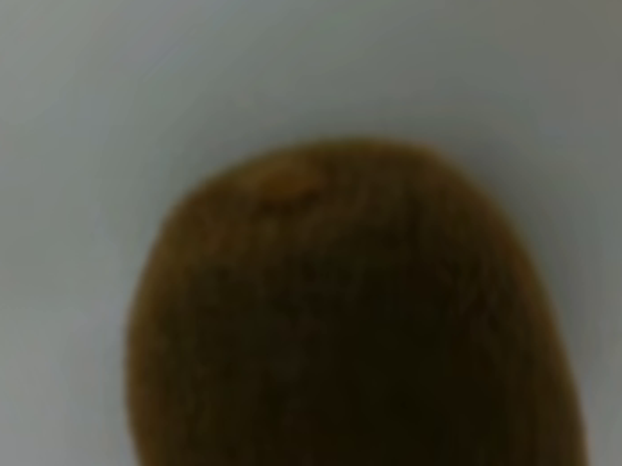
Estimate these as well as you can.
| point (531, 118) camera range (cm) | 16.7 |
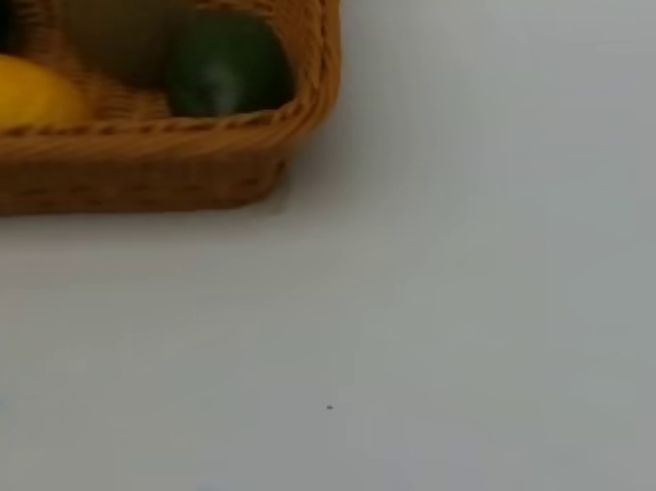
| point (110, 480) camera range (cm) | 41.9 |
